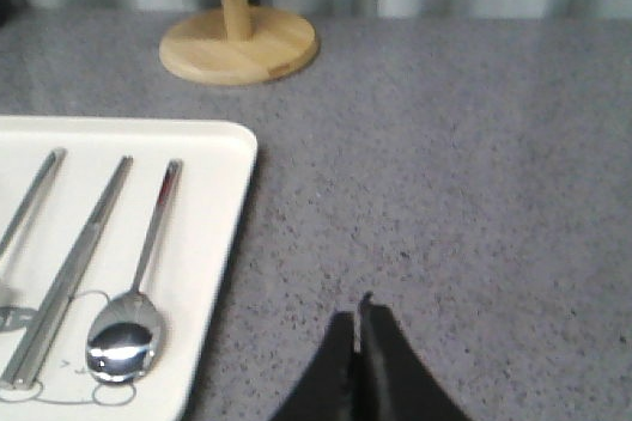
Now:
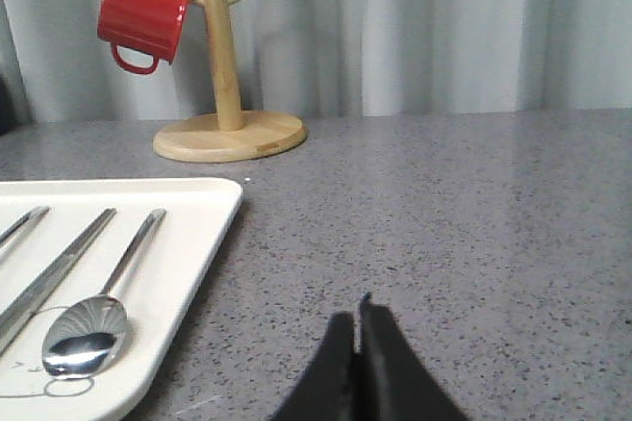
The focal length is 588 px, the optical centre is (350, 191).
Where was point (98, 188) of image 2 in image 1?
[112, 127]
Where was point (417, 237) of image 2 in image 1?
[430, 212]
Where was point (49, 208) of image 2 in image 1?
[66, 151]
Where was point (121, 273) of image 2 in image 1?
[148, 255]
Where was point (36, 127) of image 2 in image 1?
[33, 16]
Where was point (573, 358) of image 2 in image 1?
[566, 381]
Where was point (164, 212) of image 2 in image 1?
[181, 164]
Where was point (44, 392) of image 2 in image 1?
[93, 400]
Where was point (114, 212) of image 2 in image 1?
[131, 161]
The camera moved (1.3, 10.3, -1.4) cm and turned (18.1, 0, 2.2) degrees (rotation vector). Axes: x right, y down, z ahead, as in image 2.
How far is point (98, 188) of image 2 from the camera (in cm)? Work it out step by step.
In image 1: (112, 127)
Lens distortion: small
Without the rotation = (112, 127) rotated by (-18.1, 0, -2.2) degrees = (109, 324)
Parallax in y = 324 - 188 = 136 px
Pixels from centre = 324 - 191 = 133 px
Depth = (focal length * move down - pixels from centre * move ahead) / parallax = (588 * 10.3 - 133 * (-1.4)) / 136 = (6056.4 - (-186.2)) / 136 = 6242.6 / 136 = 45.9 cm
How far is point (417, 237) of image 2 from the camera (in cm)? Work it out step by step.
In image 1: (430, 212)
Lens distortion: small
Without the rotation = (430, 212) rotated by (-18.1, 0, -2.2) degrees = (440, 403)
Parallax in y = 403 - 237 = 166 px
Pixels from centre = 403 - 191 = 212 px
Depth = (focal length * move down - pixels from centre * move ahead) / parallax = (588 * 10.3 - 212 * (-1.4)) / 166 = (6056.4 - (-296.8)) / 166 = 6353.2 / 166 = 38.3 cm
